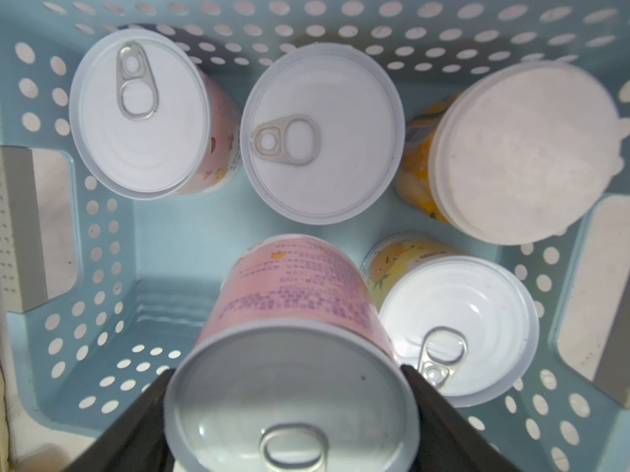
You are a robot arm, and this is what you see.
(1) distance camera the spot at 13,223
I need it in centimetres.
Solution: 11.3 centimeters
(2) Which lies at the greater depth: the spot at 289,267 or the spot at 357,106?
Solution: the spot at 357,106
(3) Between the spot at 274,453 and the spot at 17,173, what's the distance, in centimetres?
Solution: 16.3 centimeters
(4) is the spot at 17,173 more distant from the lens than the spot at 274,453
Write 1 for yes and 0 for no.
Solution: 1
(5) Give me the range from the camera to the spot at 125,81. I need it in centimetres.
Solution: 11.9 centimeters
(6) Let me know the depth of the spot at 447,33. I need it in centimetres.
Solution: 12.0 centimeters
